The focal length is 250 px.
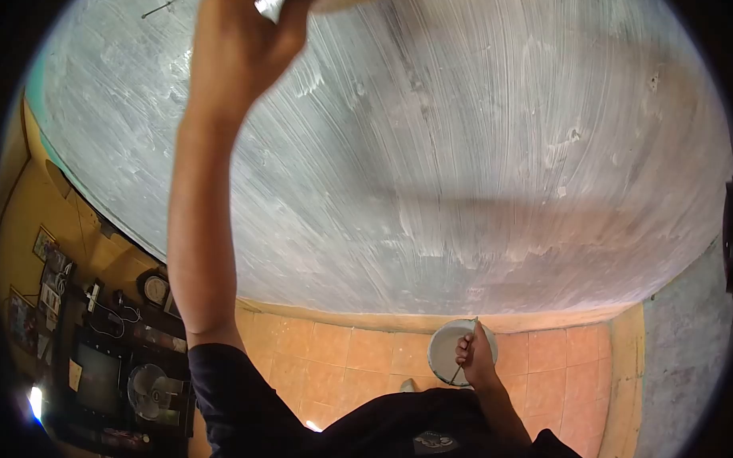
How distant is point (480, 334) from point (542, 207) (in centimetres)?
27.7

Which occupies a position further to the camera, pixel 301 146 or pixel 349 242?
pixel 349 242

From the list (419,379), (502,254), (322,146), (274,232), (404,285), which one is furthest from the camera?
(419,379)

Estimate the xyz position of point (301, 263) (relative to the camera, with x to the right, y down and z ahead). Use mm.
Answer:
(-210, 110, 770)

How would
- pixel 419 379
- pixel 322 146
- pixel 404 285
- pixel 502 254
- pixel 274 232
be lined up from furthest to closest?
1. pixel 419 379
2. pixel 404 285
3. pixel 274 232
4. pixel 502 254
5. pixel 322 146

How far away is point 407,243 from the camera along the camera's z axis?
1.841 feet

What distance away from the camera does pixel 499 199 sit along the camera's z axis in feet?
1.265

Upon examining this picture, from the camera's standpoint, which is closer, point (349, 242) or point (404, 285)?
point (349, 242)

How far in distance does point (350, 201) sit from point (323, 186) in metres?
0.062

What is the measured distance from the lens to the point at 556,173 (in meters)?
0.305

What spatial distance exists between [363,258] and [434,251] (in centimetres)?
19.8

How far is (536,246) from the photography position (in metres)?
0.485

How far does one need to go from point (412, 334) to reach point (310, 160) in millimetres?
1401

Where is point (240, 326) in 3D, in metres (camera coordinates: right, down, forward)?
(-1.085, 0.832, 1.787)

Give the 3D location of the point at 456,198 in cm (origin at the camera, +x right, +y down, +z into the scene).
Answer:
(15.6, -5.4, 40.5)

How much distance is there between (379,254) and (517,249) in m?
0.352

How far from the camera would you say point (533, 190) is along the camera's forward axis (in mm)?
346

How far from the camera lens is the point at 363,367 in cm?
142.2

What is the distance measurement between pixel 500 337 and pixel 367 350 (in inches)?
35.25

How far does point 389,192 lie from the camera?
1.401 feet

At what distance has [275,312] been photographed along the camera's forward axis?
67.54 inches

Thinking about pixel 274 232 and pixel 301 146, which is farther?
pixel 274 232

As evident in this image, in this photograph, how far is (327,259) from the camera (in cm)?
70.3
